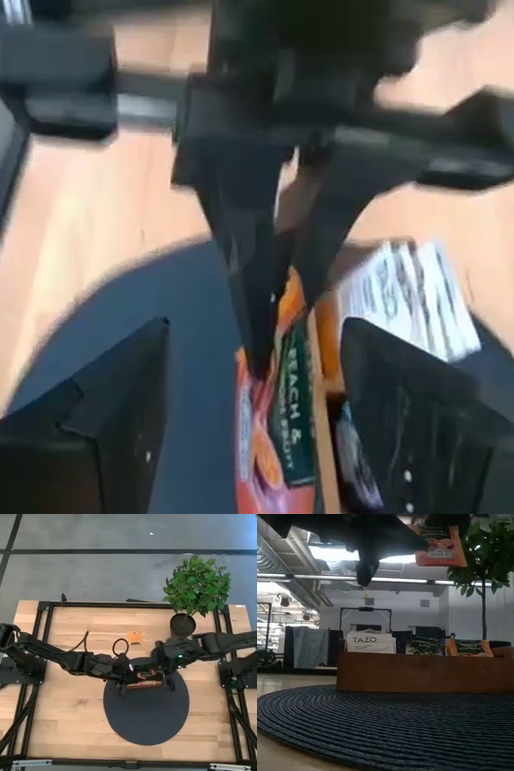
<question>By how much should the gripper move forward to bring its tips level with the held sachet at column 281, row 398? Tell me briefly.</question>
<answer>The held sachet at column 281, row 398 is 38 millimetres ahead.</answer>
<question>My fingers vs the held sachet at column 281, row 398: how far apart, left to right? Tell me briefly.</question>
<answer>Something like 14 millimetres to the right.</answer>
